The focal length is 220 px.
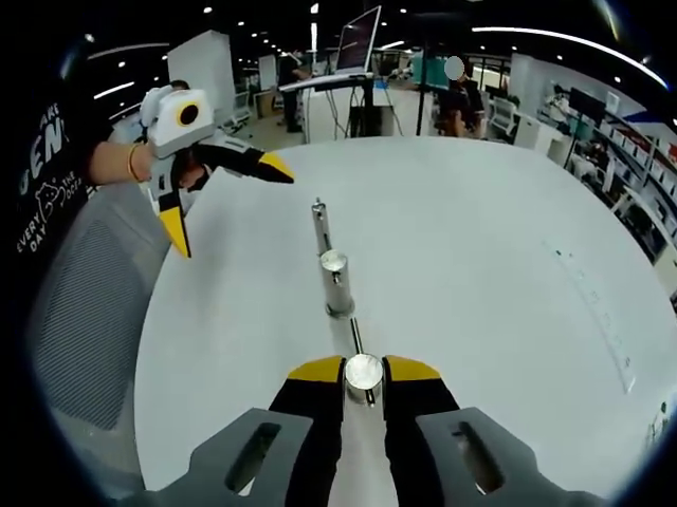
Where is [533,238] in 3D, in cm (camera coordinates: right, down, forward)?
(27.4, -3.0, 25.6)

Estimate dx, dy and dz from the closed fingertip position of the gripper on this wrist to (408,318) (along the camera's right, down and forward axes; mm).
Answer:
(46, -8, 64)

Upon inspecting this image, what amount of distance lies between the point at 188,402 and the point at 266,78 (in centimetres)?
520.9

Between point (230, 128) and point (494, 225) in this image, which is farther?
point (230, 128)

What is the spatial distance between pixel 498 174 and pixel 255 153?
0.474 meters

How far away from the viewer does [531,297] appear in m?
0.190

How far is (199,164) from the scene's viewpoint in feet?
0.663

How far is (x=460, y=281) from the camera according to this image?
8.37 inches

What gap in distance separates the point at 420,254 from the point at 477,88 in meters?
2.401

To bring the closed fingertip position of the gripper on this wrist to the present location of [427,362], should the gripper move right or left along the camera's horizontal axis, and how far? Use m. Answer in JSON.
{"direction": "right", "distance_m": 0.057}

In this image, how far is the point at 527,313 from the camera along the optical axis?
178 mm

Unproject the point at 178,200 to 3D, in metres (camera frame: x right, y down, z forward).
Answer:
(-0.156, -0.052, 0.150)

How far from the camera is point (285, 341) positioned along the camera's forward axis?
0.177 metres

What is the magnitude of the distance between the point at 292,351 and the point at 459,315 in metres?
0.153

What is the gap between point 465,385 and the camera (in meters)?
0.142

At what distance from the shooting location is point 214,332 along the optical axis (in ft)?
0.589

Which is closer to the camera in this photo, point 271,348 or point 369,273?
point 271,348

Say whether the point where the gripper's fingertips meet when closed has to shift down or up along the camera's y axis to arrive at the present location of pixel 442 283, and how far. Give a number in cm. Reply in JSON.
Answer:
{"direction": "up", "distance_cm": 3.6}

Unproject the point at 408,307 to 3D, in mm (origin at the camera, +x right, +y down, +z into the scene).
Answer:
(51, 46, 196)

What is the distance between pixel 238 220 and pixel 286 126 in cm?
380.3

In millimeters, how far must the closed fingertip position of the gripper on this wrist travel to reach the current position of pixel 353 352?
47

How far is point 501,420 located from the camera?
0.113 metres

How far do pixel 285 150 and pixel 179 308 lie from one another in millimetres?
440

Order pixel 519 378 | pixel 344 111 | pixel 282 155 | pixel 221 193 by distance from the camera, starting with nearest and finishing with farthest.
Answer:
pixel 519 378 → pixel 221 193 → pixel 282 155 → pixel 344 111

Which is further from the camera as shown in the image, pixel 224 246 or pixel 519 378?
pixel 224 246

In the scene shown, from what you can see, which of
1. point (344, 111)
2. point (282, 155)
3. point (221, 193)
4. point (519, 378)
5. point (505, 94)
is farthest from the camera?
point (505, 94)

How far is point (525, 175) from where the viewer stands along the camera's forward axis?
1.354 feet
